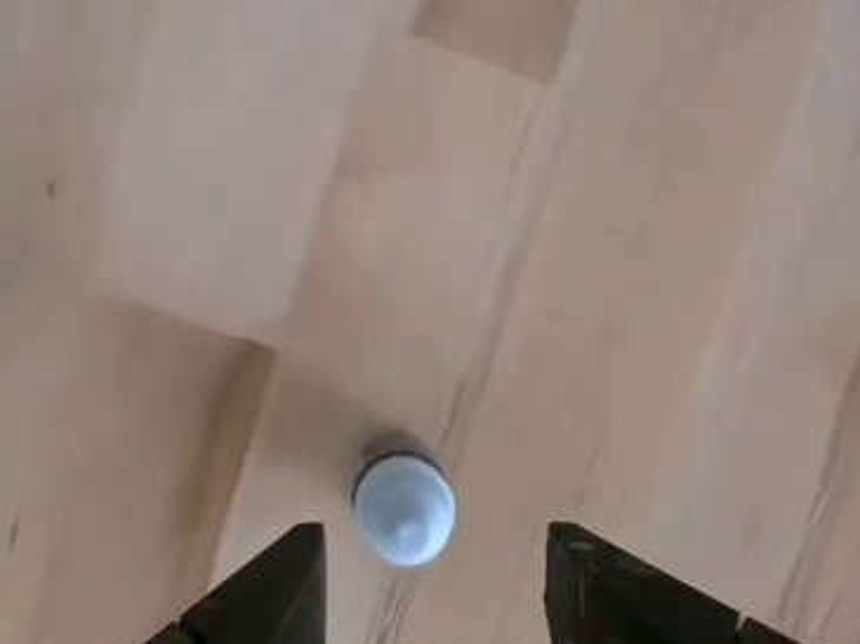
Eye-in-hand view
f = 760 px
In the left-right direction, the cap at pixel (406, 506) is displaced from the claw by 4 millimeters left.
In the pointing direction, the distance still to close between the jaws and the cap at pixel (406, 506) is 24 millimeters.
